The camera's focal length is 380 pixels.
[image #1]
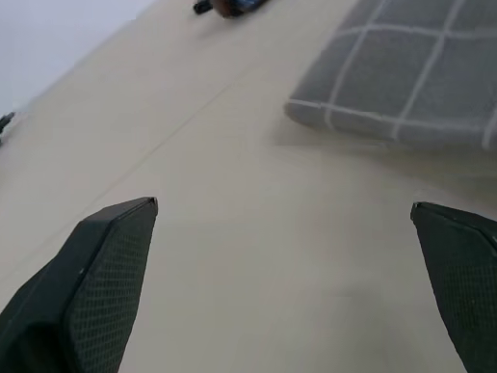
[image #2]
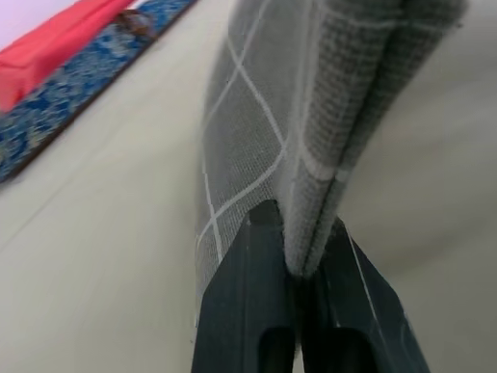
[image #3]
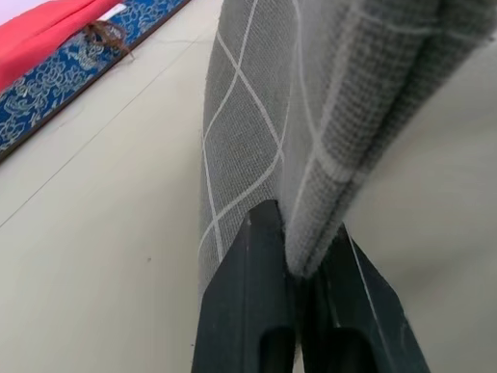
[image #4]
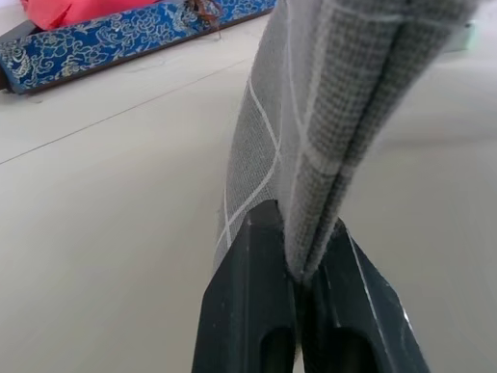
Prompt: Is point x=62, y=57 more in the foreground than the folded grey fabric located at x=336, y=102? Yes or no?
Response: no

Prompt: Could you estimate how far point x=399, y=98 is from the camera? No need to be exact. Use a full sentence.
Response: Along the camera's viewing axis, point x=399, y=98 is 58 millimeters out.

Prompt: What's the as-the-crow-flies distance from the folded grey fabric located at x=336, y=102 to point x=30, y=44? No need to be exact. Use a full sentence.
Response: The estimated distance from point x=30, y=44 to the folded grey fabric located at x=336, y=102 is 326 millimeters.

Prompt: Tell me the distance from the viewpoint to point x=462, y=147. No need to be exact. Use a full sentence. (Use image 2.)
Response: Point x=462, y=147 lies at roughly 131 millimeters from the camera.

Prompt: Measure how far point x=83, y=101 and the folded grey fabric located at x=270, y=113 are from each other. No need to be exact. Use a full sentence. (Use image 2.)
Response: Point x=83, y=101 and the folded grey fabric located at x=270, y=113 sit about 289 millimeters from each other.

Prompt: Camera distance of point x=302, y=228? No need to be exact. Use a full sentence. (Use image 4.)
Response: The distance from the camera to point x=302, y=228 is 62 millimeters.

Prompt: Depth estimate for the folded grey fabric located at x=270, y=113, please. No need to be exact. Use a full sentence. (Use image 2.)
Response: The camera is separated from the folded grey fabric located at x=270, y=113 by 113 millimeters.

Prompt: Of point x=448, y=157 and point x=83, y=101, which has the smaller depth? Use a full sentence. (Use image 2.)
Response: Point x=448, y=157 and point x=83, y=101 differ in depth, and the closer of them is point x=448, y=157.

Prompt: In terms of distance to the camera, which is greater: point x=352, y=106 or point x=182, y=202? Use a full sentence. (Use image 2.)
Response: Given point x=352, y=106 and point x=182, y=202, the farther one from the lens is point x=182, y=202.

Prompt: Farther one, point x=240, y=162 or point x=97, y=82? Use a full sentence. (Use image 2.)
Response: Out of point x=240, y=162 and point x=97, y=82, the one further from the camera is point x=97, y=82.

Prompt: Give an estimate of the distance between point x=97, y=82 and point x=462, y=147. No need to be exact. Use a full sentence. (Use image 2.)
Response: Taking depth into account, point x=97, y=82 and point x=462, y=147 are 327 millimeters apart.

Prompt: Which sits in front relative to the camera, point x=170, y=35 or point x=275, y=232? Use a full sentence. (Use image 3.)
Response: From the camera's viewpoint, the closer of point x=170, y=35 and point x=275, y=232 is point x=275, y=232.

